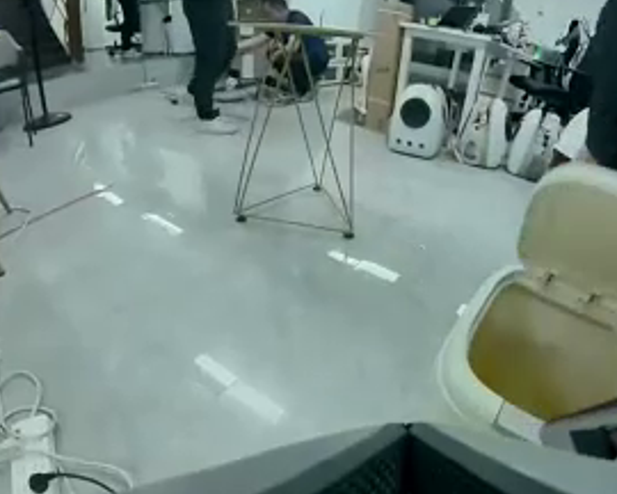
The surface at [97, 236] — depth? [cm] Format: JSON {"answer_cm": 120.6}
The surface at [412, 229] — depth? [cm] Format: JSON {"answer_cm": 127.0}
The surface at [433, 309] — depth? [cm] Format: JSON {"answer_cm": 91.2}
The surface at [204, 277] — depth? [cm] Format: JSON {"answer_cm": 103.0}
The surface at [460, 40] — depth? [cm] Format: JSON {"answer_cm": 172.6}
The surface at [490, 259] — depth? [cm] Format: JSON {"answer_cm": 110.5}
